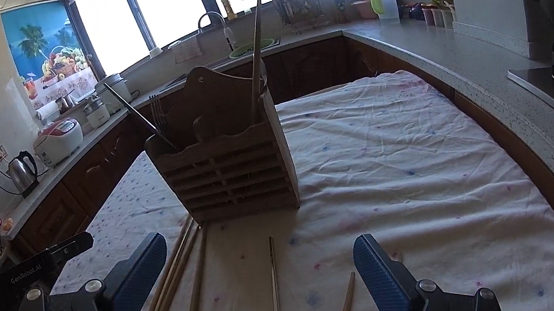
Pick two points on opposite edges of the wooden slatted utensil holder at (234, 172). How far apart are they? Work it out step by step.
Real span ≈ 18.6 cm
Edge pixels: (206, 68), (230, 217)
Span in pixels = √((230 - 206)² + (217 - 68)²) = 151 px
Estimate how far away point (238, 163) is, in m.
0.26
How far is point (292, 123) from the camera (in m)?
0.46
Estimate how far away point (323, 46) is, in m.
1.13
